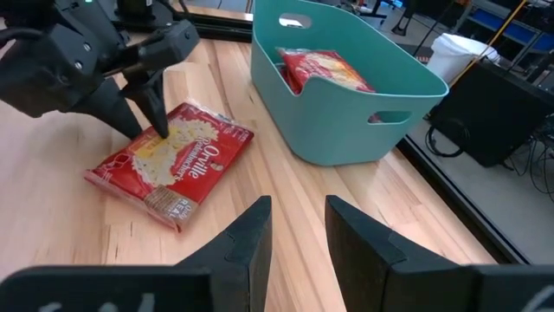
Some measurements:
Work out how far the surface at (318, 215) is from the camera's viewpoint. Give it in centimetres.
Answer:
Approx. 29.8 cm
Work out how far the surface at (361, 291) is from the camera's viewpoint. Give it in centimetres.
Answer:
Approx. 7.3 cm
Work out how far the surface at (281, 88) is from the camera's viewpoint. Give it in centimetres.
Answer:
Approx. 34.6 cm
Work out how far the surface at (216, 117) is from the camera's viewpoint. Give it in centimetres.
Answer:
Approx. 35.4 cm
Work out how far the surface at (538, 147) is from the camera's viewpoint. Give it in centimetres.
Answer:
Approx. 225.9 cm
